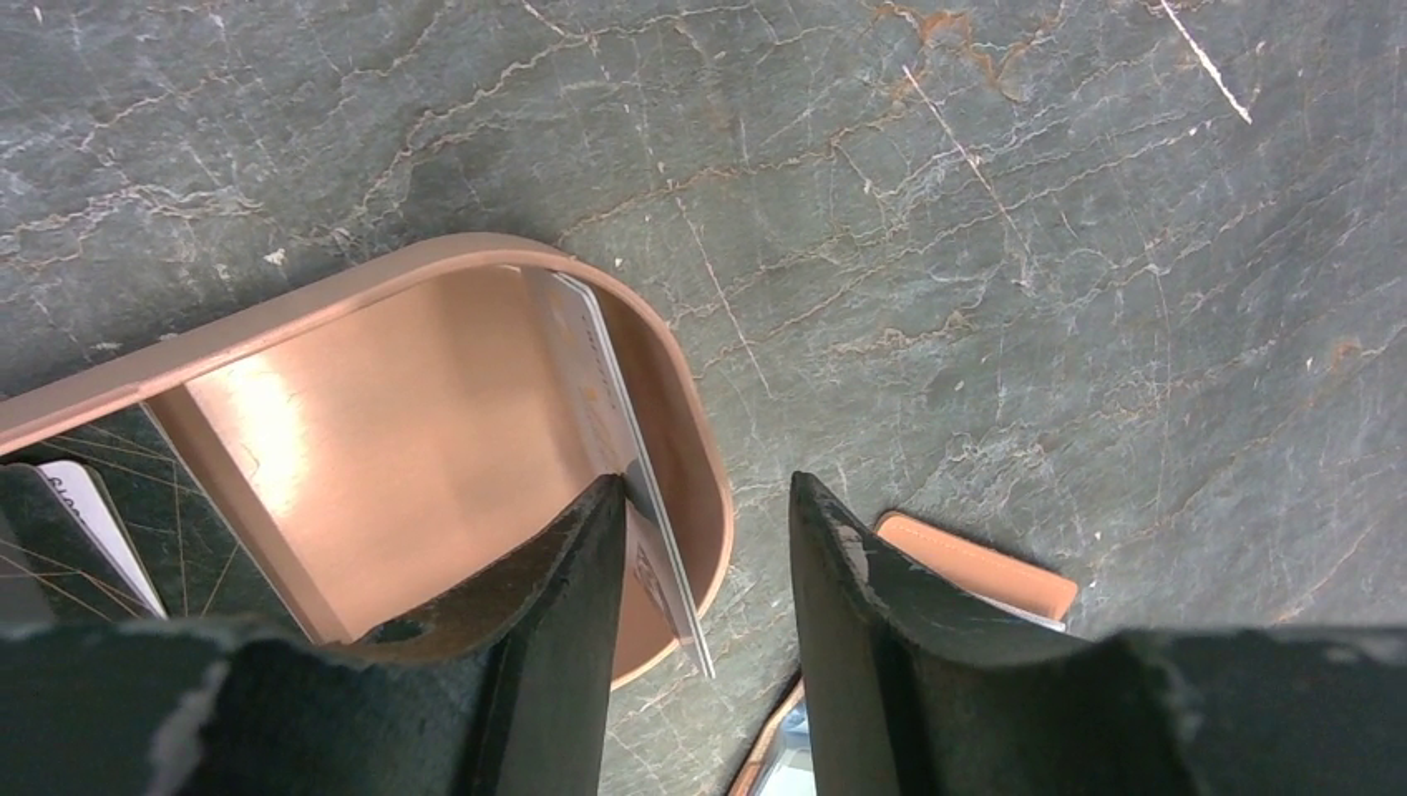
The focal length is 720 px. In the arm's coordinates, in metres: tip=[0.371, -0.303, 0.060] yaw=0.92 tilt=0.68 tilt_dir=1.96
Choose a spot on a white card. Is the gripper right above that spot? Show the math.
White card: pixel (70, 480)
Going straight down, the gripper lands at: (688, 472)
Offset right in the image ~ -0.114 m
Offset up in the image ~ 0.010 m
Image right, in the arm's axes = (cos(yaw), sin(yaw)) = (cos(0.92), sin(0.92)) = (0.606, 0.796)
Image up, in the arm's axes = (-sin(yaw), cos(yaw)) = (-0.796, 0.606)
Move = offset right * image right + offset up * image up = -0.114 * (0.606, 0.796) + 0.010 * (-0.796, 0.606) = (-0.077, -0.085) m
Goal = tip + move = (0.371, -0.303) + (-0.077, -0.085) = (0.294, -0.388) m
Length of the move = sqrt((-0.077)**2 + (-0.085)**2) = 0.115 m
Lined up (within 0.02 m)? 0.115 >= 0.02, so no
